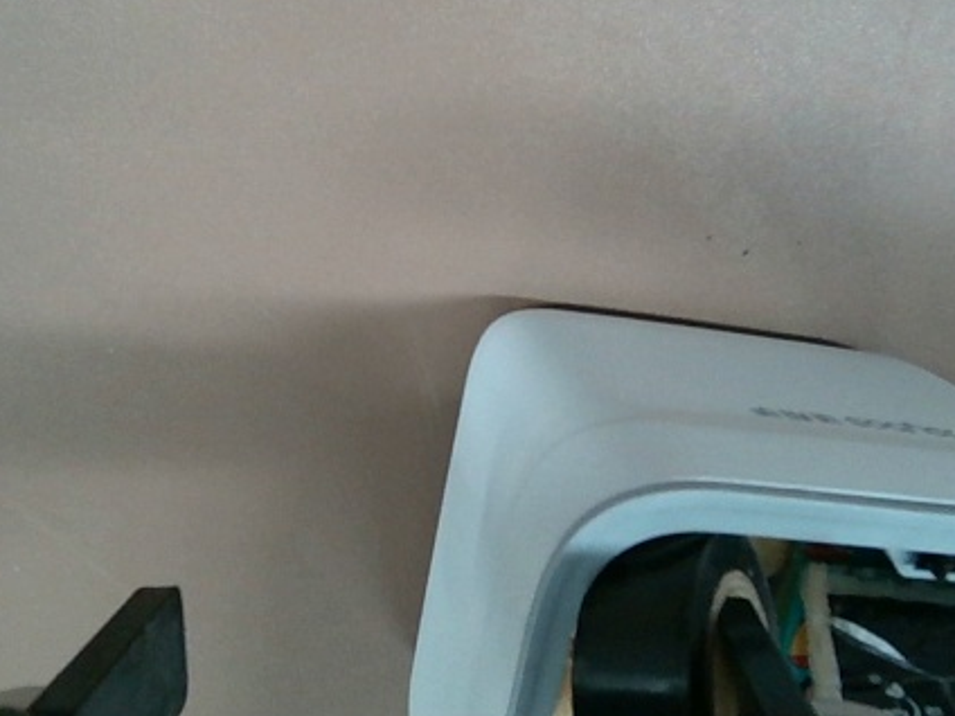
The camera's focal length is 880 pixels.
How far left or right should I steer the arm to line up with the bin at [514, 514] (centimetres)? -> Right: 1.4 centimetres
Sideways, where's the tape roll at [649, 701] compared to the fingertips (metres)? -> Right: 0.034 metres
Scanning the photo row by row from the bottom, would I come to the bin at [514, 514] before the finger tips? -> No
